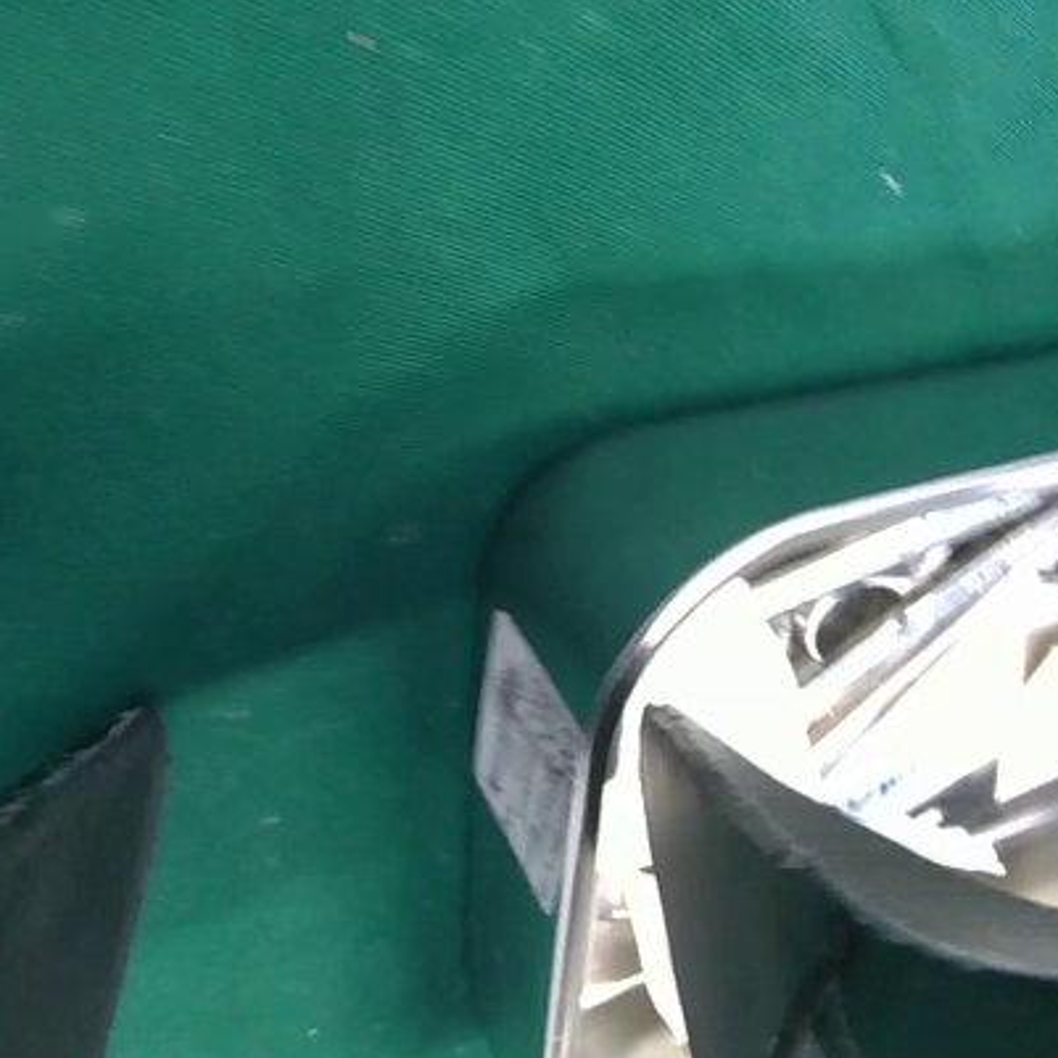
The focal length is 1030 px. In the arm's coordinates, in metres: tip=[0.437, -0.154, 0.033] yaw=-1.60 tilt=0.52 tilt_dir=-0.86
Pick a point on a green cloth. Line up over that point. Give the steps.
Green cloth: at (112, 291)
Going straight down, the gripper lands at: (371, 667)
Offset right in the picture ≈ -0.030 m
Offset up in the picture ≈ 0.062 m
Picture right, in the arm's axes = (cos(yaw), sin(yaw)) = (cos(-1.60), sin(-1.60)) = (-0.029, -1.000)
Picture up, in the arm's axes = (-sin(yaw), cos(yaw)) = (1.000, -0.029)
Move = offset right × picture right + offset up × picture up = -0.030 × (-0.029, -1.000) + 0.062 × (1.000, -0.029) = (0.063, 0.028) m
Target = tip + move = (0.437, -0.154) + (0.063, 0.028) = (0.500, -0.126) m
Length of the move = √(0.063² + 0.028²) = 0.069 m
Lined up before the move (within 0.02 m)? 0.069 ≥ 0.02, so no
